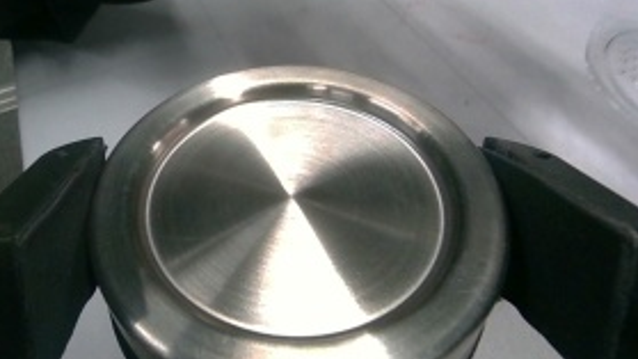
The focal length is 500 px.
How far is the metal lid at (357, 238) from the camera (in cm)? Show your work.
Physical span ~ 6.3 cm
Endpoints: (92, 242), (504, 237)
Span in the image = sqrt((504 - 92)**2 + (242 - 237)**2) = 412 px
Depth = focal length * physical span / span in the image = 500 * 6.3 / 412 = 7.6 cm
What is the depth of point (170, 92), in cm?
24.0
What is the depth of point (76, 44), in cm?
27.0
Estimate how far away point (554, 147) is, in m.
0.20
